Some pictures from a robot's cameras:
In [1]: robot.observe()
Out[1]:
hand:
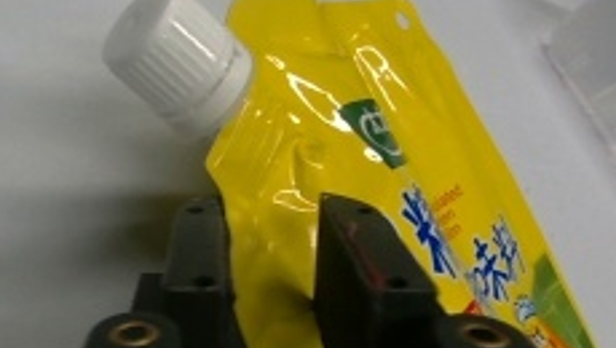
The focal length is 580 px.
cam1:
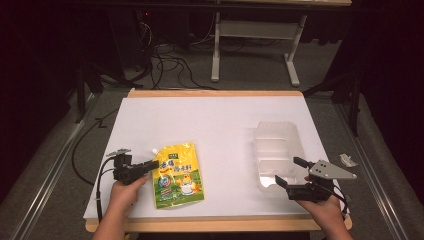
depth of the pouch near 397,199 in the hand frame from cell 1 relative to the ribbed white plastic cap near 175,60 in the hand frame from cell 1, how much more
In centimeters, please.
4
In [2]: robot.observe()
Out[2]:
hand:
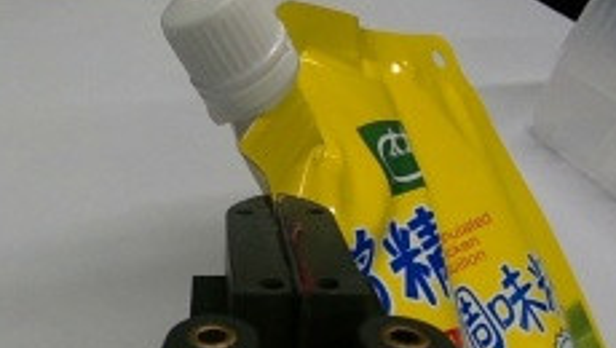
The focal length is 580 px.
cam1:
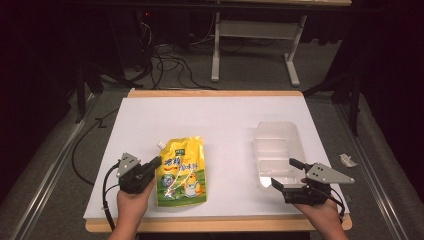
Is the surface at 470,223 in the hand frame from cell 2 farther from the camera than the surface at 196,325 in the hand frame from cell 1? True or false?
true
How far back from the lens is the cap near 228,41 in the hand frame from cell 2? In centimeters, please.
12
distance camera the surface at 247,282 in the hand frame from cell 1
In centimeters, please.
10
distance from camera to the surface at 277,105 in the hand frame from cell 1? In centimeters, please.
12
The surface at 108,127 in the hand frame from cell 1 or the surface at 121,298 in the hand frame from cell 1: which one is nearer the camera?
surface at 121,298 in the hand frame from cell 1
